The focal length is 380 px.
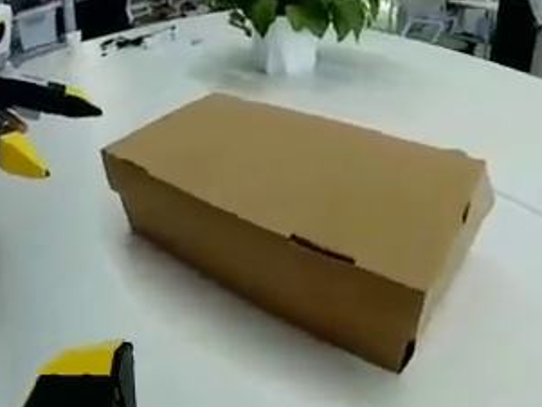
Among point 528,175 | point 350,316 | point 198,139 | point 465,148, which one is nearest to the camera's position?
point 350,316

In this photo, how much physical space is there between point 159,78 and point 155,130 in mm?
544

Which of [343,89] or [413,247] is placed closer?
[413,247]

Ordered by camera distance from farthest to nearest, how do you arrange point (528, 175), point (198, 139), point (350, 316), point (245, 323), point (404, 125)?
point (404, 125) → point (528, 175) → point (198, 139) → point (245, 323) → point (350, 316)

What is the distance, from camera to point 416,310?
180mm

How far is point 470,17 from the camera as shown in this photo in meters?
3.117

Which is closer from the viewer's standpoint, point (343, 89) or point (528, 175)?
point (528, 175)

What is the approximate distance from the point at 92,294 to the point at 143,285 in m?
0.050

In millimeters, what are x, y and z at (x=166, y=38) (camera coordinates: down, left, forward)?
(-542, 376, 1173)

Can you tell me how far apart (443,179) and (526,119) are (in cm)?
45.5

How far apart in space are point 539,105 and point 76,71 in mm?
1234

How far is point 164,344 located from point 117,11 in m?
2.974

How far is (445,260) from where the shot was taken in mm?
185

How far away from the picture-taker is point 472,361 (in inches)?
8.69

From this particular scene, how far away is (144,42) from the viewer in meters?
1.134

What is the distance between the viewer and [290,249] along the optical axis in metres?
0.218

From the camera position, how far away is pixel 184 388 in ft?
0.760

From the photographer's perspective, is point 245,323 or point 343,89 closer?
point 245,323

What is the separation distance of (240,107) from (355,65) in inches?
21.04

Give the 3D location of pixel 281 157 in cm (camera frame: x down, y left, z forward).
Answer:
(-3.5, -0.8, 28.7)

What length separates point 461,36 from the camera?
10.338ft

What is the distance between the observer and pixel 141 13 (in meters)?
5.023

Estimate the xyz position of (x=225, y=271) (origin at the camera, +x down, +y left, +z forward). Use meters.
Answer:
(0.052, 0.036, 0.289)
